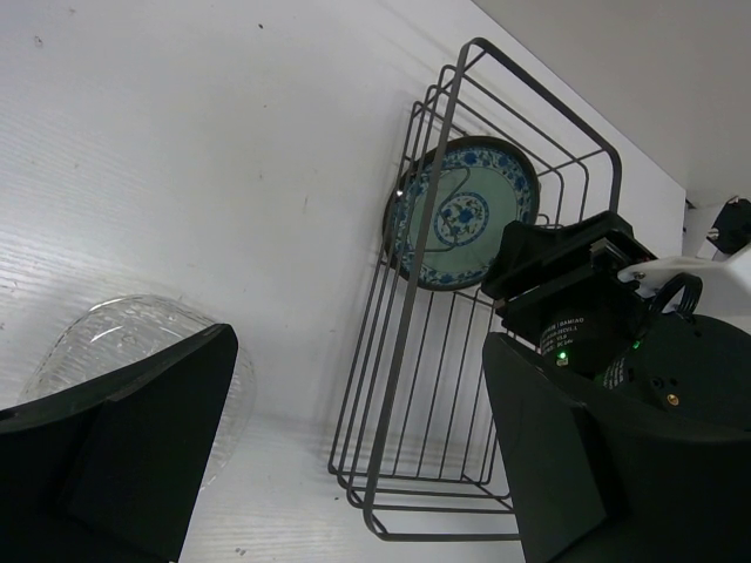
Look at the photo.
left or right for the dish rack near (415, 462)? right
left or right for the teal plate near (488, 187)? right
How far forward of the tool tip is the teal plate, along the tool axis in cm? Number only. 24.8
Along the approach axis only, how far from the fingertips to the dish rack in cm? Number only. 7.9
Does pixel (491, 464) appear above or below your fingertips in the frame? below
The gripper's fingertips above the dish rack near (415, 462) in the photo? yes
